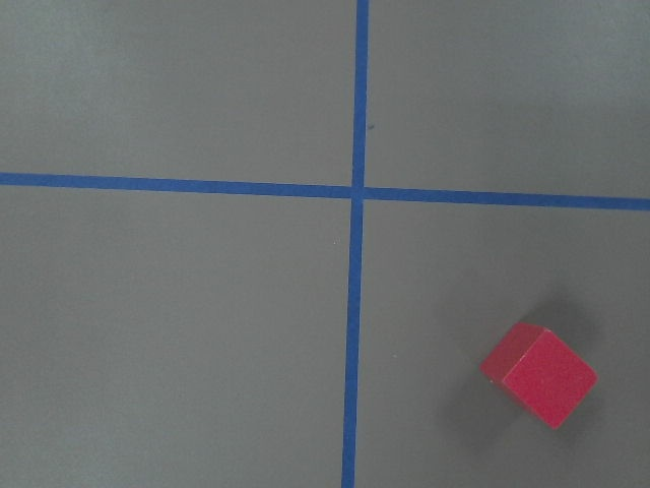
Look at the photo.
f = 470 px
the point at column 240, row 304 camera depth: 38.0 cm
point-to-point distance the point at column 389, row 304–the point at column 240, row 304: 12.1 cm
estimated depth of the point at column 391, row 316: 38.1 cm
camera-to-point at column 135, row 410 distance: 37.5 cm
